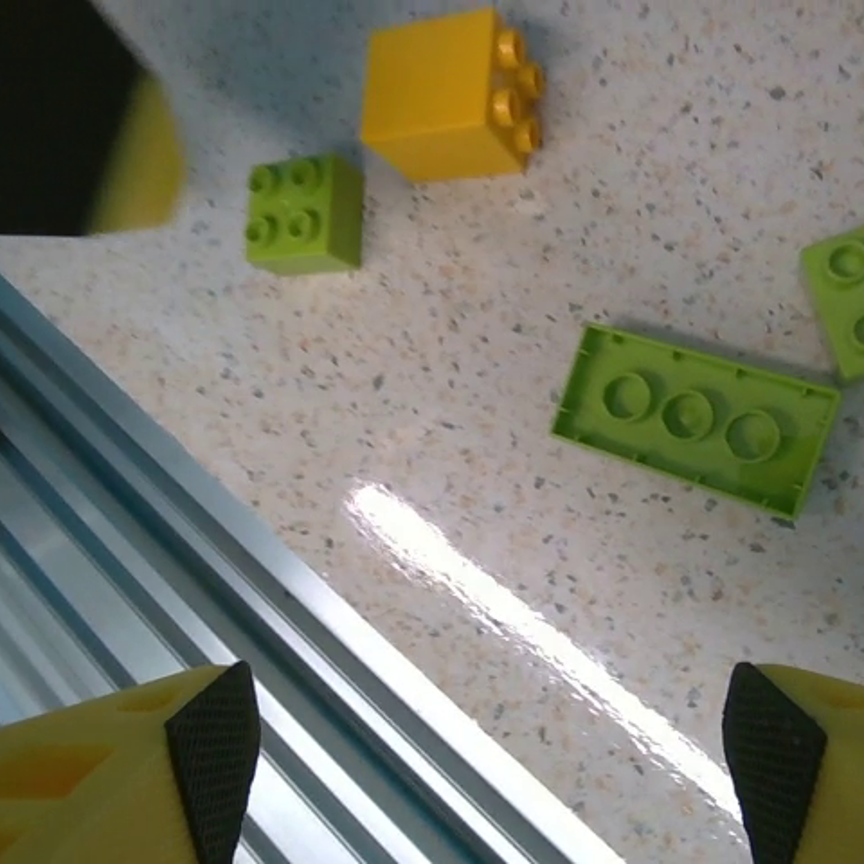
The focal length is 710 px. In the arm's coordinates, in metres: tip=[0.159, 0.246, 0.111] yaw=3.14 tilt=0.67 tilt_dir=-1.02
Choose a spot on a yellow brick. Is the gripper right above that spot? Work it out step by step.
Yellow brick: at (454, 85)
Where the gripper would land: (638, 602)
Offset right in the image ≈ -0.036 m
Offset up in the image ≈ 0.135 m
Image right, in the arm's axes = (cos(yaw), sin(yaw)) = (cos(3.14), sin(3.14)) = (-1.000, 0.002)
Image up, in the arm's axes = (-sin(yaw), cos(yaw)) = (-0.002, -1.000)
Move = offset right × image right + offset up × image up = -0.036 × (-1.000, 0.002) + 0.135 × (-0.002, -1.000) = (0.036, -0.135) m
Goal = tip + move = (0.159, 0.246) + (0.036, -0.135) = (0.195, 0.111) m
Distance to move = √(0.036² + (-0.135)²) = 0.140 m
Lined up (within 0.02 m)? 0.140 ≥ 0.02, so no
